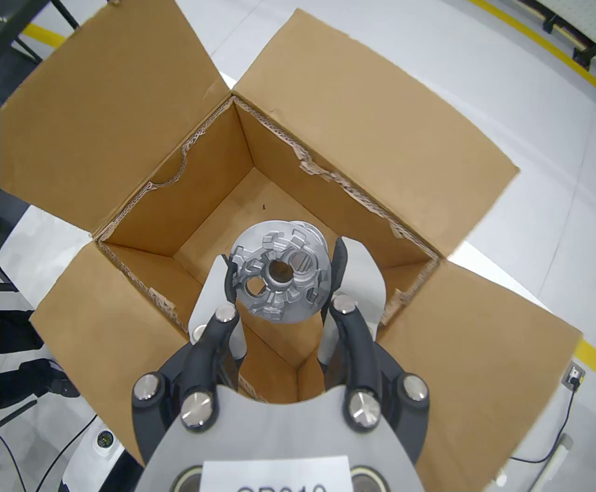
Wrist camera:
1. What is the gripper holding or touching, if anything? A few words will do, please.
A round, silver-coloured metal part
2. distance camera the open box at (208, 186)
(Unit: meters)
about 0.333 m
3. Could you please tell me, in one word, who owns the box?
Unknown
4. I'd like to know the distance between the surface at (372, 185) and the open box at (208, 186). (Unit: meters)
about 0.230 m
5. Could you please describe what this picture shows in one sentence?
A robot gripper holds a round, silver-coloured metal part over an open cardboard box on a light-coloured floor.
